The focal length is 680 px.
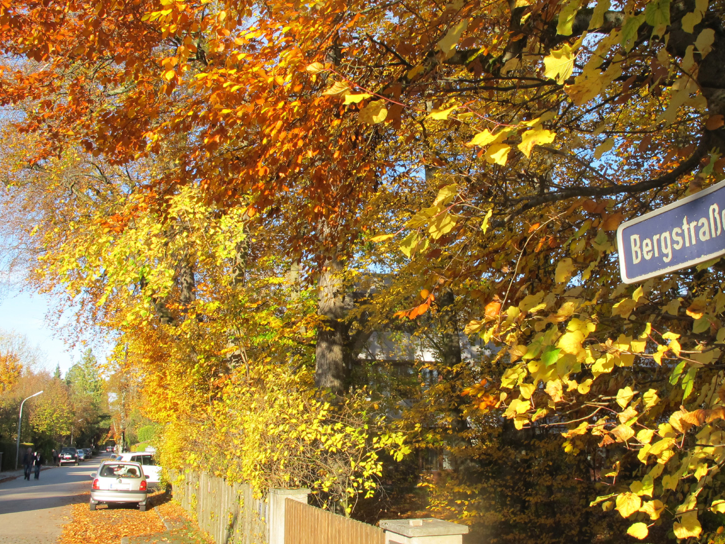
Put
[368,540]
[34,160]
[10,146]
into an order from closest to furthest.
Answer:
[368,540] → [34,160] → [10,146]

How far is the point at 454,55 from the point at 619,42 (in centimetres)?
261

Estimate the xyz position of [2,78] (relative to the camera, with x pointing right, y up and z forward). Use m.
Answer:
(-6.61, 3.56, 12.69)

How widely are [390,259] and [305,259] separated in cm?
271

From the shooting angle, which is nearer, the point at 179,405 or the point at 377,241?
the point at 377,241

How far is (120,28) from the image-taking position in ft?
28.1

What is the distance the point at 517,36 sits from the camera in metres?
5.05

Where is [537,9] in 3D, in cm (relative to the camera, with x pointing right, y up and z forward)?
(105, 158, 403)

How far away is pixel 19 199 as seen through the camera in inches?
938

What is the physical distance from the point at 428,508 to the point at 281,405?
20.3ft

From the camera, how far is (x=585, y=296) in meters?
4.70

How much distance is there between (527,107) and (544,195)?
2081mm

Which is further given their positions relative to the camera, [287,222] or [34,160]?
[34,160]

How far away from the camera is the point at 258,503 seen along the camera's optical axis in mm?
8993

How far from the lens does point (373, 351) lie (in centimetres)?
2352

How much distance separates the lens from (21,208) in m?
23.1

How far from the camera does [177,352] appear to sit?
17.3 meters

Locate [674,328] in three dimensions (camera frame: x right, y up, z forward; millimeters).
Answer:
(2387, -433, 5071)

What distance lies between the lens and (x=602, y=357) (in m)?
3.26

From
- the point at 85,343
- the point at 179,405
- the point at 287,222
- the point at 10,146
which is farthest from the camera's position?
the point at 85,343

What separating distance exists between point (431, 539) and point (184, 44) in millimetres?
4536

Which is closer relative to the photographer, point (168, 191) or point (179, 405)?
point (168, 191)

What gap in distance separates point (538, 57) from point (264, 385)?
700 centimetres
